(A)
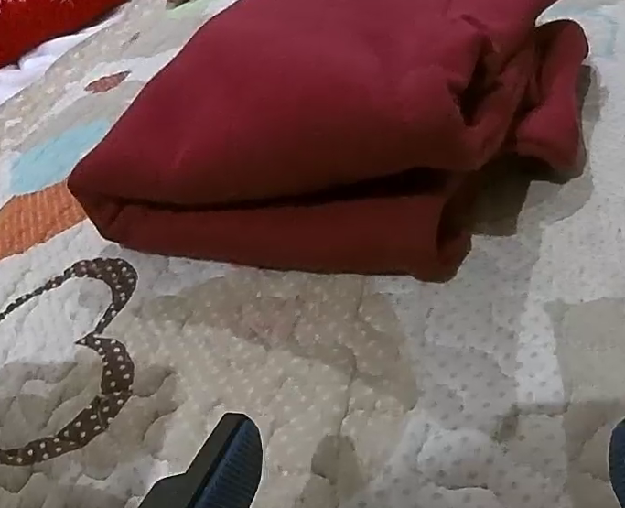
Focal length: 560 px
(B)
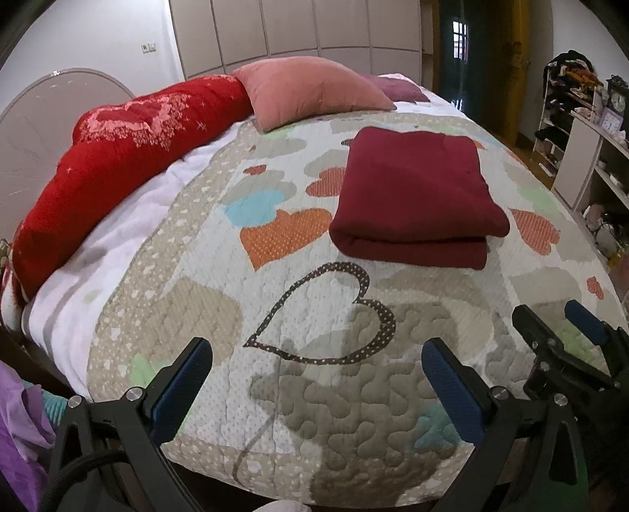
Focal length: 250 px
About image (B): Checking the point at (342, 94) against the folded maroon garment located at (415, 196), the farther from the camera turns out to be the point at (342, 94).
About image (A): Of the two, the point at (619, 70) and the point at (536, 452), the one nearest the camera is the point at (536, 452).
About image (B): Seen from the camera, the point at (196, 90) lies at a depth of 56 centimetres.
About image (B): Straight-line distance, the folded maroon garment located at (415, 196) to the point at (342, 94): 52 centimetres.
